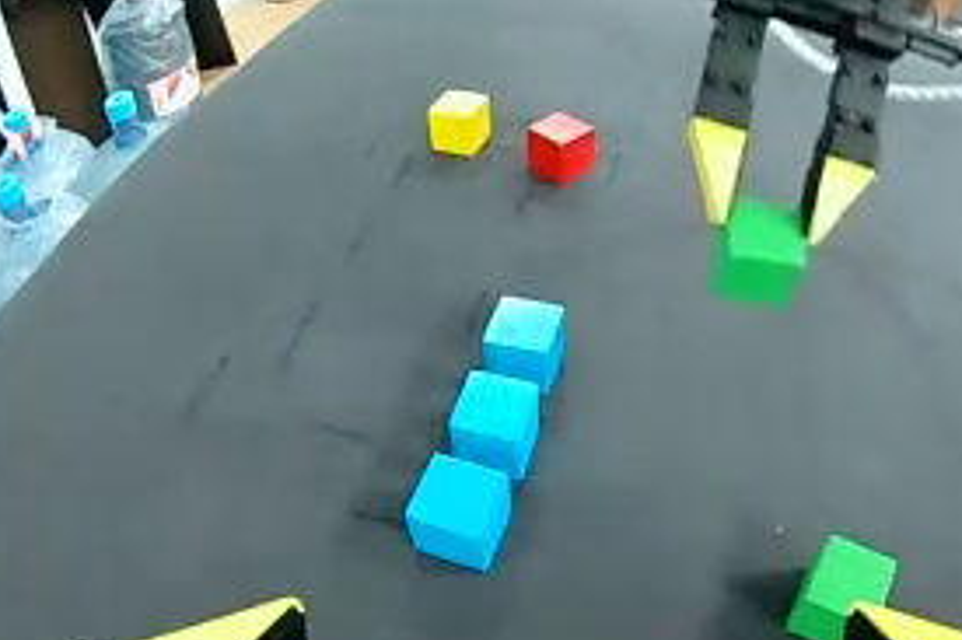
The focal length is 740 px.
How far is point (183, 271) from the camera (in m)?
0.386
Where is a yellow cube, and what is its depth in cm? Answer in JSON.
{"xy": [456, 117], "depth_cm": 44.4}
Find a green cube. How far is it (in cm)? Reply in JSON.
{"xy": [855, 575], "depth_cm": 24.5}
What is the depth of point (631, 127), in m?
0.496
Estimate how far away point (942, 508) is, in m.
0.297
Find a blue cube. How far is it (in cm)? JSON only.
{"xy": [526, 337], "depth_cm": 32.0}
